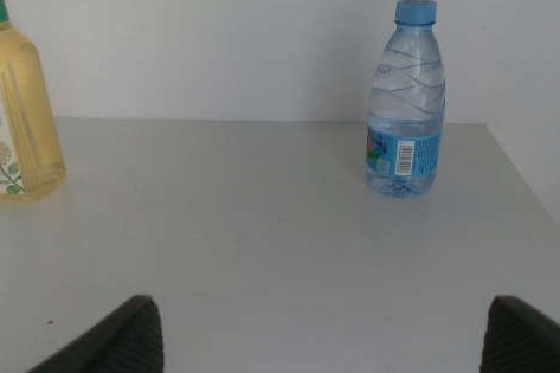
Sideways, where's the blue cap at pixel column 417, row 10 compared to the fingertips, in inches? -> 3.4 in to the right
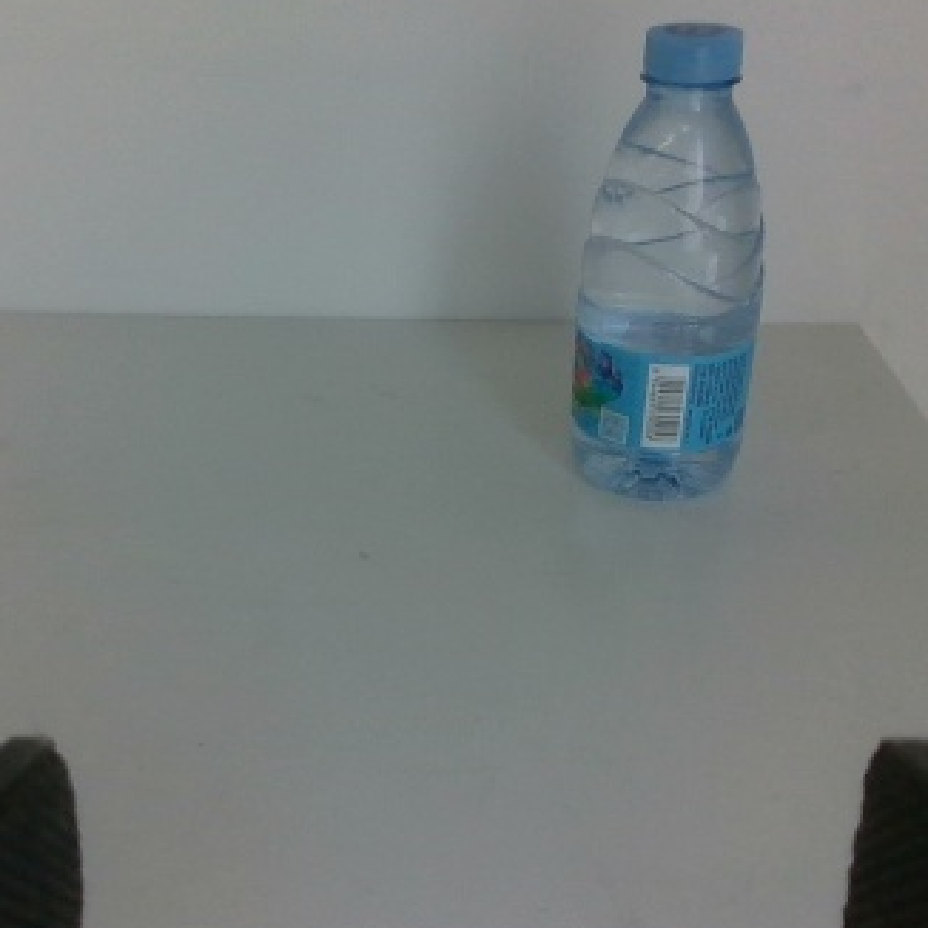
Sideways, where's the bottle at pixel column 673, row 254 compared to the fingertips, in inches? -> 3.3 in to the right
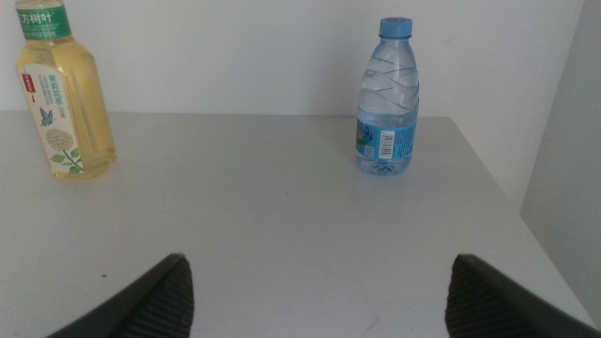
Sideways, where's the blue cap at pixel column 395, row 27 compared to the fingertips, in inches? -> 3.4 in to the right
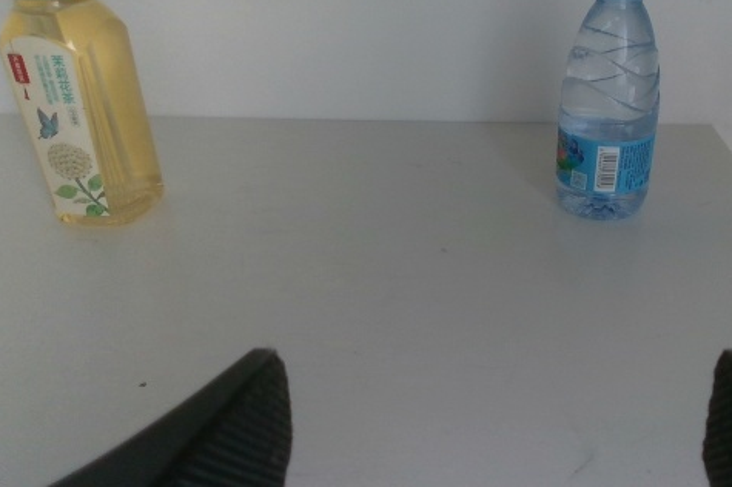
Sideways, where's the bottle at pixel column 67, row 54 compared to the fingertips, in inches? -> 9.5 in to the left
